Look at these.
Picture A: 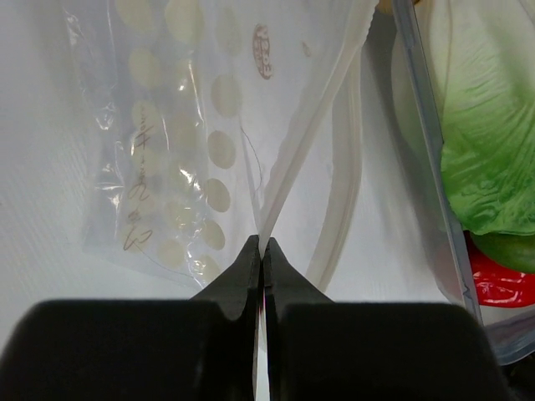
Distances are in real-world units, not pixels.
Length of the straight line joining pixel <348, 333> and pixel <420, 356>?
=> 0.3 inches.
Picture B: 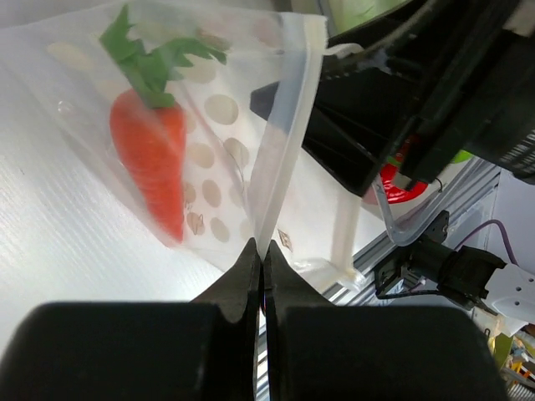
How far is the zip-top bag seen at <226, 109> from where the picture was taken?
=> 10.0 inches.
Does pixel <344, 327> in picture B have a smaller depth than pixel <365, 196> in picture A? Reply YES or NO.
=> YES.
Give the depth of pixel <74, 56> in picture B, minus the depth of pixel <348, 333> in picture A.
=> 7.1 inches.
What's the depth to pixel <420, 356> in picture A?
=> 1.2 inches.
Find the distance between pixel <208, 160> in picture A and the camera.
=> 9.7 inches.
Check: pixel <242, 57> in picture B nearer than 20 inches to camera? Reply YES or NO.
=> YES.
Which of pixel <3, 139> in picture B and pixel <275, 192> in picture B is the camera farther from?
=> Pixel <3, 139> in picture B.
